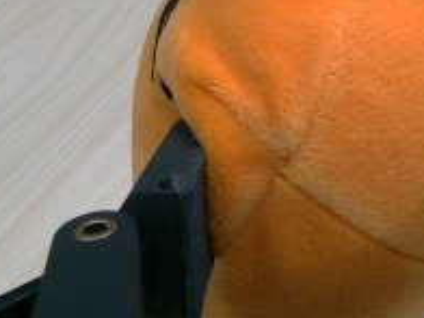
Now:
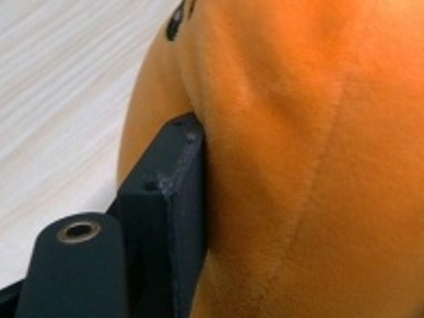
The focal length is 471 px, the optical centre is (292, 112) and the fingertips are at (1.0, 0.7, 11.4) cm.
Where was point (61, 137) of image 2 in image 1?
[59, 203]
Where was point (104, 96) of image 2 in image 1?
[97, 158]
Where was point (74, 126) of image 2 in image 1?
[70, 191]
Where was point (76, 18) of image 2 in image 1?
[67, 89]
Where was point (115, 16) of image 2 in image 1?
[103, 81]
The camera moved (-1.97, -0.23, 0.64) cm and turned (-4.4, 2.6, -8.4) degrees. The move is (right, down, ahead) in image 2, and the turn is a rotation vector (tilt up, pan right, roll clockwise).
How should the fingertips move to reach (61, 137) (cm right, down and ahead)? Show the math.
Same point in image 1: (59, 203)
Lens distortion: small
Without the rotation = (59, 203) rotated by (4.4, -2.6, 8.4) degrees = (26, 131)
Shift in x = 26 - 61 = -35 px
Pixels from centre = 26 - 292 = -266 px
Depth = (focal length * move right - pixels from centre * move ahead) / shift = (471 * (-1.97) - (-266) * 0.64) / (-35) = (-927.87 - (-170.24)) / (-35) = -757.63 / (-35) = 21.6 cm
Right of the camera = (x - centre x) * depth / focal length = (61 - 292) * 21.6 / 471 = -10.6 cm
Down from the camera = (y - centre y) * depth / focal length = (137 - 112) * 21.6 / 471 = 1.1 cm
From the fingertips = (right, down, depth) - fingertips = (-10.6, 1.1, 21.6) - (1.0, 0.7, 11.4) = (-11.6, 0.4, 10.2) cm
If I closed now, would that point be between the fingertips? no
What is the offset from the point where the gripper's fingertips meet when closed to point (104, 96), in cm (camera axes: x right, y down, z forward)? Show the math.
Same point in image 1: (97, 158)
Lens distortion: small
Without the rotation = (97, 158) rotated by (4.4, -2.6, 8.4) degrees = (70, 91)
Shift in x = 70 - 104 = -34 px
Pixels from centre = 70 - 292 = -222 px
Depth = (focal length * move right - pixels from centre * move ahead) / shift = (471 * (-1.97) - (-222) * 0.64) / (-34) = (-927.87 - (-142.08)) / (-34) = -785.79 / (-34) = 23.1 cm
Right of the camera = (x - centre x) * depth / focal length = (104 - 292) * 23.1 / 471 = -9.2 cm
Down from the camera = (y - centre y) * depth / focal length = (96 - 112) * 23.1 / 471 = -0.8 cm
From the fingertips = (right, down, depth) - fingertips = (-9.2, -0.8, 23.1) - (1.0, 0.7, 11.4) = (-10.2, -1.5, 11.7) cm
If I closed now, would that point be between the fingertips? no
